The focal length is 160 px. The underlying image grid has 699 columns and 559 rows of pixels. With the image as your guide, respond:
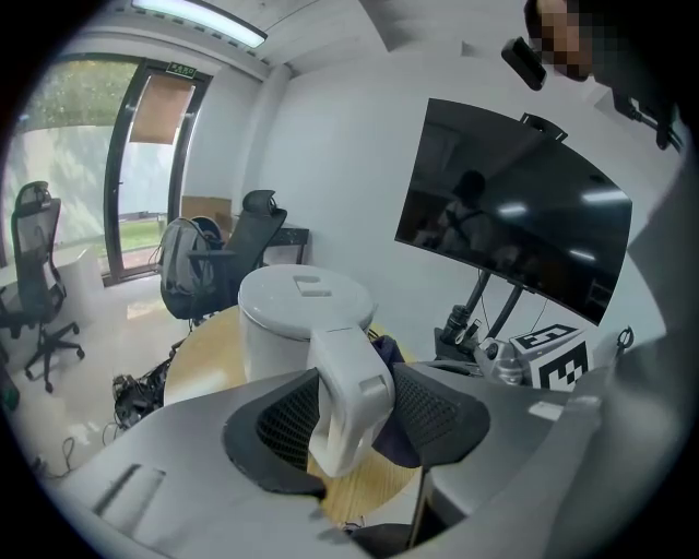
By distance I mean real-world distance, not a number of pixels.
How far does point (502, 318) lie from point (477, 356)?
0.915 feet

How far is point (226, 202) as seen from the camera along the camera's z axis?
161.8cm

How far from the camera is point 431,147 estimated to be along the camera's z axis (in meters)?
0.522

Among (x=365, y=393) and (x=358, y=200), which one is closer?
(x=365, y=393)

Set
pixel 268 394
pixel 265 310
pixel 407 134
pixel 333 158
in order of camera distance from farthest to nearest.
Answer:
pixel 333 158, pixel 407 134, pixel 265 310, pixel 268 394

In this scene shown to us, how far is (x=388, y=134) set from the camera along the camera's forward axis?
3.093 feet

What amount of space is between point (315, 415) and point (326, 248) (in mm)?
1359

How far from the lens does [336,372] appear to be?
0.275ft

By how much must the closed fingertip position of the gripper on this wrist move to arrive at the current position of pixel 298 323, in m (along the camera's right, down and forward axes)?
(-0.047, -0.023, 0.003)

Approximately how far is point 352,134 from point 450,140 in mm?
922

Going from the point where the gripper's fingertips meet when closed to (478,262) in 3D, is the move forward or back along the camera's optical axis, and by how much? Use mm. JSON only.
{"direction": "forward", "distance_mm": 452}

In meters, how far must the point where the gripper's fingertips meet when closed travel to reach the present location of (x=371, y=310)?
0.056

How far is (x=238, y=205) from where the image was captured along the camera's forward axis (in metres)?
1.621

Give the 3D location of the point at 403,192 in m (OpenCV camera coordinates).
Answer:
(0.343, -0.601, 1.006)

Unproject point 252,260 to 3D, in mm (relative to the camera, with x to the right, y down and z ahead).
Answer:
(-596, -127, 892)

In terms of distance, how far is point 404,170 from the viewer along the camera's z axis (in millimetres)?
965

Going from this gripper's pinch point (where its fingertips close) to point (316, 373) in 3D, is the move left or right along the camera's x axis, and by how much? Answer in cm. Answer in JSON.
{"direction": "left", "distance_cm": 3.2}

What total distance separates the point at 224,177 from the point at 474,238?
8.193ft

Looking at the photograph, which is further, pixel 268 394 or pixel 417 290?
pixel 417 290

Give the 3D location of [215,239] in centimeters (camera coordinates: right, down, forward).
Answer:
(-73.5, -22.6, 72.1)

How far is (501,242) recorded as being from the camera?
50.5cm

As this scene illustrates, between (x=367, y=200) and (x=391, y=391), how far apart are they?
4.053 feet

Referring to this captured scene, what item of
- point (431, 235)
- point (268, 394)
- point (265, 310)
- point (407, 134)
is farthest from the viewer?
point (407, 134)

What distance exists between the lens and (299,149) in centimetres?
129.5

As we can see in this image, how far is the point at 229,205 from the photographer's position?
1.668 m

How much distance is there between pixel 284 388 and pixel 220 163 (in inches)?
97.72

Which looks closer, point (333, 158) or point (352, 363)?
point (352, 363)
